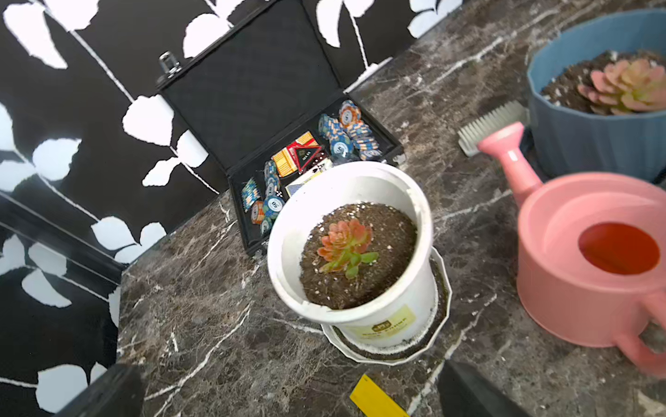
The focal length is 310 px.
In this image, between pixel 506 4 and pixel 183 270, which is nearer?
pixel 183 270

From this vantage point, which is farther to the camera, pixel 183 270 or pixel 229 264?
pixel 183 270

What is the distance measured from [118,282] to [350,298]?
61.6 cm

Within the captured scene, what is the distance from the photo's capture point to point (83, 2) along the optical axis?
0.406 metres

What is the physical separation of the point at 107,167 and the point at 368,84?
1.789 ft

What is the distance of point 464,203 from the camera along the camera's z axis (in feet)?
1.443

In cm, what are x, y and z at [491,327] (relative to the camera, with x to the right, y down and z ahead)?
(15.9, 11.4, 35.3)

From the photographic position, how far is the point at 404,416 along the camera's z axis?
1.068 ft

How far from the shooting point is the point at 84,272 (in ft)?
1.984

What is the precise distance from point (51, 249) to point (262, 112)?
0.497 meters

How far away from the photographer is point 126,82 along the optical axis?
48.7 centimetres

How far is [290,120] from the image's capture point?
618mm

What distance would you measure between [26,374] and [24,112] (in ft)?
1.264

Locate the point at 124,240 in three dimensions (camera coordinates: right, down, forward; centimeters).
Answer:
(-47.3, 6.8, 64.8)

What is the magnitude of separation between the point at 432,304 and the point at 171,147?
1.724ft

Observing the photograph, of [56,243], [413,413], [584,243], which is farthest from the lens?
[56,243]

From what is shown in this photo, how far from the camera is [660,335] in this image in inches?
12.20

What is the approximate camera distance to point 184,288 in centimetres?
55.1

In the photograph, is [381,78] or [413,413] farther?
[381,78]

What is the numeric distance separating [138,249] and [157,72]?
0.387 metres

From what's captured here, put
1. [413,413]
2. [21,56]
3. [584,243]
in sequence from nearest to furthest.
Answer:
[584,243], [413,413], [21,56]

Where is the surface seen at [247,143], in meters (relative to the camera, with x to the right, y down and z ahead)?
(-0.175, -0.123, 0.610)

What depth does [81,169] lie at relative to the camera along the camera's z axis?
1.733ft
